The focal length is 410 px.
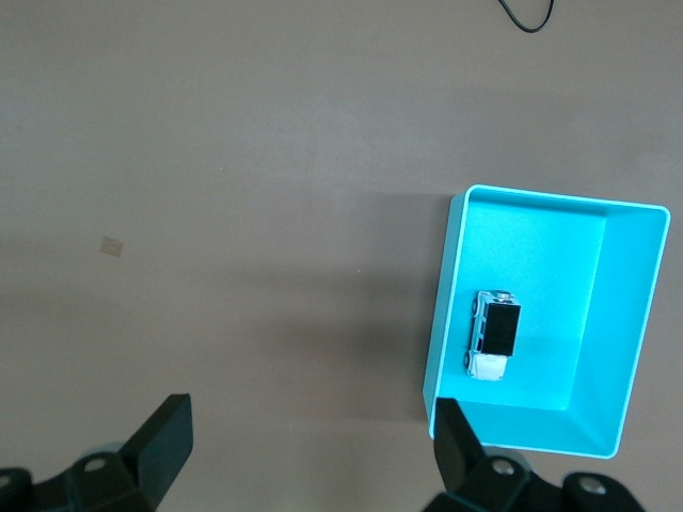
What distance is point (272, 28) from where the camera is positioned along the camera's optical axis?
0.545 m

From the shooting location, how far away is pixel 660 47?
0.546 metres

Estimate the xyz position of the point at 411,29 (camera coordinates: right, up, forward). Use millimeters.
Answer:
(89, 304, 545)

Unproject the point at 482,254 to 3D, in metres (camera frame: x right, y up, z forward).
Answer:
(0.196, 0.005, 0.584)

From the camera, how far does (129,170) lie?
0.570 metres

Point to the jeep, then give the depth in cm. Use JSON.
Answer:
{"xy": [496, 333], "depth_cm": 54.7}

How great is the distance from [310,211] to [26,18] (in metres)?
0.453

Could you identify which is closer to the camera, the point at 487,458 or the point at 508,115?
the point at 487,458

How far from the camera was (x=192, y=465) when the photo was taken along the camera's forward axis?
0.629 m

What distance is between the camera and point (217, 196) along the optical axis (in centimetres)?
57.5

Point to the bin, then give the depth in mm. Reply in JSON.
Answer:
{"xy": [534, 447], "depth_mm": 522}

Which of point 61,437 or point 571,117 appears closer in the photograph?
point 571,117

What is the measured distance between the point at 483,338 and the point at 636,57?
0.429 meters

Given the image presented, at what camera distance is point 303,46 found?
54.8 centimetres

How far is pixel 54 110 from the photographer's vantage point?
56.0cm

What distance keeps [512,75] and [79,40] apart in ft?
1.915

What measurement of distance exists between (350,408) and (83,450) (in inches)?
16.33

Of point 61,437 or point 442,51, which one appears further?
point 61,437

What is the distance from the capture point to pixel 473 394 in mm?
612
